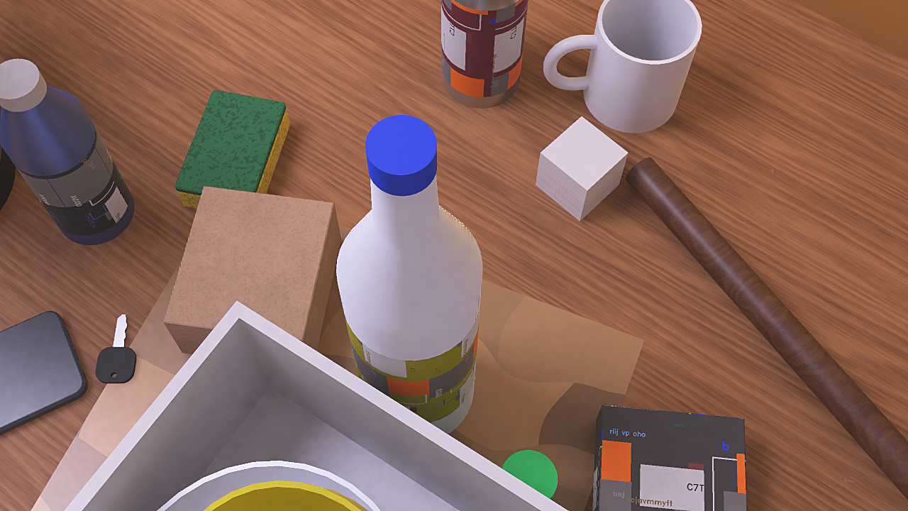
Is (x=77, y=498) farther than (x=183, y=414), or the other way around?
(x=183, y=414)

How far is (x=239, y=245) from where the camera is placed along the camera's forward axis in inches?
26.82

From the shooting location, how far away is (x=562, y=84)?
77.7 cm

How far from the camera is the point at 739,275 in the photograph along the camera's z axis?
0.707 metres

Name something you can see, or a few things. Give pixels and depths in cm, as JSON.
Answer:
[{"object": "key", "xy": [117, 358], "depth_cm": 69.9}, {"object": "bottle", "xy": [62, 156], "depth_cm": 64.5}]

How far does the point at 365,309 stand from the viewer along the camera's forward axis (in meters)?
0.509

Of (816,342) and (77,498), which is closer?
(77,498)

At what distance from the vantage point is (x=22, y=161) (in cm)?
64.3

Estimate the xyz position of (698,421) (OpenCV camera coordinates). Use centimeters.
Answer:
(15.6, 10.6, 65.2)

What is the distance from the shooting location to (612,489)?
0.632m

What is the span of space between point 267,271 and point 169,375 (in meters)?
0.104

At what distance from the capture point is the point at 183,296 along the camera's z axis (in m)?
0.664

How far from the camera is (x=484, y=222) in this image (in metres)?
0.753

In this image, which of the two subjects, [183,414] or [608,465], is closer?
[183,414]

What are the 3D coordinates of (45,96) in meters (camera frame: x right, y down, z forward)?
(-0.251, -0.098, 0.626)

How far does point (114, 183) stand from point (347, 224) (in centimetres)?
16.6

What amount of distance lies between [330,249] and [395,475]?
0.161m

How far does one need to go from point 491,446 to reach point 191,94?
367 mm
